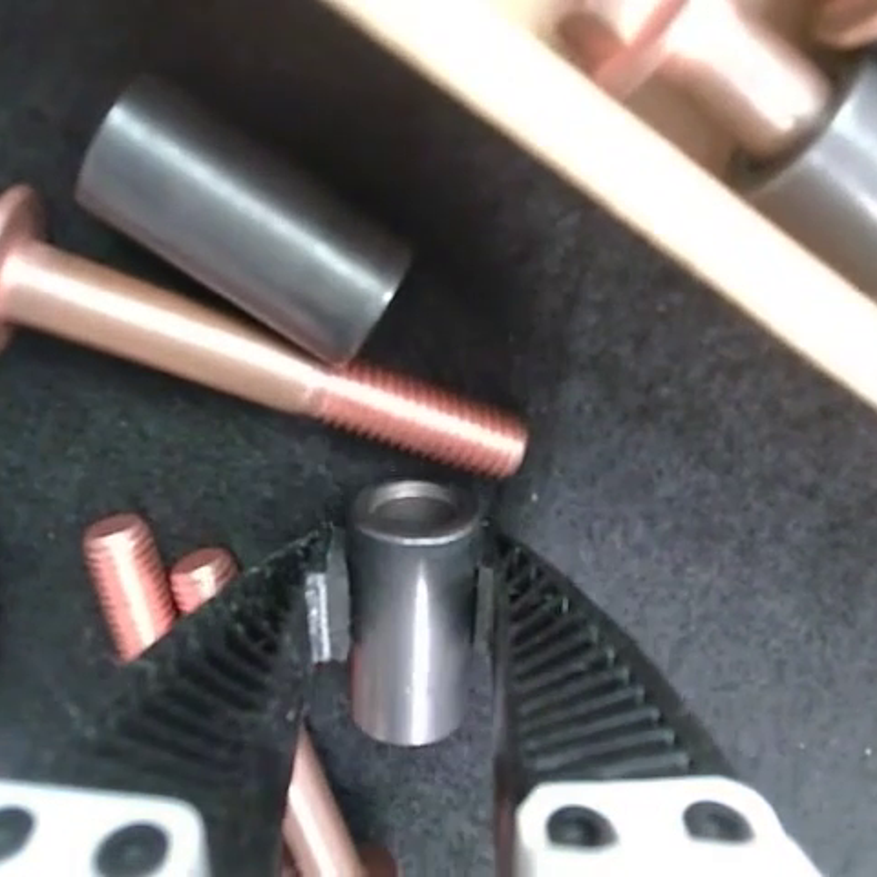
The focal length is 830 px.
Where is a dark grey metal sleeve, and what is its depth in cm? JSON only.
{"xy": [413, 622], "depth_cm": 11.2}
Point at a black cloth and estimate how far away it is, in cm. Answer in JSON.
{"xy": [720, 549], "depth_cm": 12.8}
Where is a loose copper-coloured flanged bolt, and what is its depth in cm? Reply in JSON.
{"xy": [209, 340], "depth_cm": 11.0}
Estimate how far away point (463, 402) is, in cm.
11.7
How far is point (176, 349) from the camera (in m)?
0.11
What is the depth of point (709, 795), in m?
0.08
